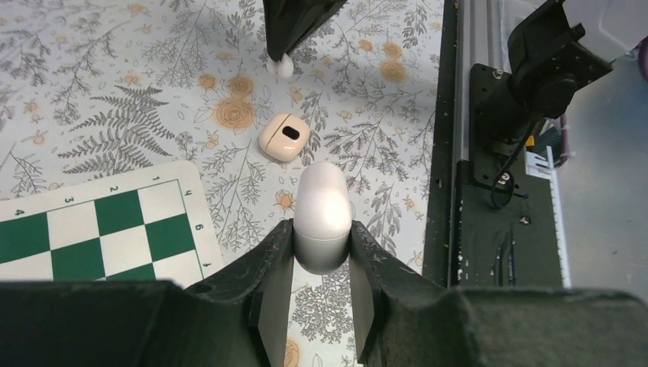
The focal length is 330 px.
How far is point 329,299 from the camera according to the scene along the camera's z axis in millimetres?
303

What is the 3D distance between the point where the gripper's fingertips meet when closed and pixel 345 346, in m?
0.185

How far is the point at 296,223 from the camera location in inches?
5.16

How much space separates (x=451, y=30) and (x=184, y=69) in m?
0.401

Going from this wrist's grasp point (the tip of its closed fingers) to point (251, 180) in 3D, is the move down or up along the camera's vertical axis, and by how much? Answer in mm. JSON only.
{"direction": "up", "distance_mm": 25}

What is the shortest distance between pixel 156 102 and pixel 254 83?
112 millimetres

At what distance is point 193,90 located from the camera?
374 mm

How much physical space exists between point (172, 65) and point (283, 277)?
1.226 ft

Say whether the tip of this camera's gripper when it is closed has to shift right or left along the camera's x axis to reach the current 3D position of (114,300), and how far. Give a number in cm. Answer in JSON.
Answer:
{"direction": "left", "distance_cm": 1.9}

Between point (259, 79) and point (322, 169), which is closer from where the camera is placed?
point (322, 169)

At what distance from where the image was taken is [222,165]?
341 mm

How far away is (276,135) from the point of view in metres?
0.340

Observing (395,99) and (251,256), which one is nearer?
(251,256)

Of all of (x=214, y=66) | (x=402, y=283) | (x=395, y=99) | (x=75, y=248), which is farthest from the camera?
(x=395, y=99)

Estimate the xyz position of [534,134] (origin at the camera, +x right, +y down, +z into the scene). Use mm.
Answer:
(282, -70, 440)

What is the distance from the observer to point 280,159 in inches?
13.60

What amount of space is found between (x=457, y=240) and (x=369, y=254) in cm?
28.6

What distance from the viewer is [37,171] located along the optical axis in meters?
0.304

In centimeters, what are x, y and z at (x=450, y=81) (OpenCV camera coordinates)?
(17.6, -14.9, 46.2)

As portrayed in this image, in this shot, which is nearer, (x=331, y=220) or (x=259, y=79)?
(x=331, y=220)

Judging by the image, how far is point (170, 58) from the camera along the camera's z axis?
388 millimetres

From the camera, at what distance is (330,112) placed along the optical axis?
396 millimetres

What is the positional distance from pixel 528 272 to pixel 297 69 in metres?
0.354

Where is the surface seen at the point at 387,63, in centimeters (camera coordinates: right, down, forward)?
(8.5, -16.9, 45.0)

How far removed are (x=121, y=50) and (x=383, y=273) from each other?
42.9cm

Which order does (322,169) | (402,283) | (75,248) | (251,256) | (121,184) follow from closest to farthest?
(402,283) < (251,256) < (322,169) < (75,248) < (121,184)

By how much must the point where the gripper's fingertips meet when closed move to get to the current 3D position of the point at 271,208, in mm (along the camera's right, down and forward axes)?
(-52, 3, 181)
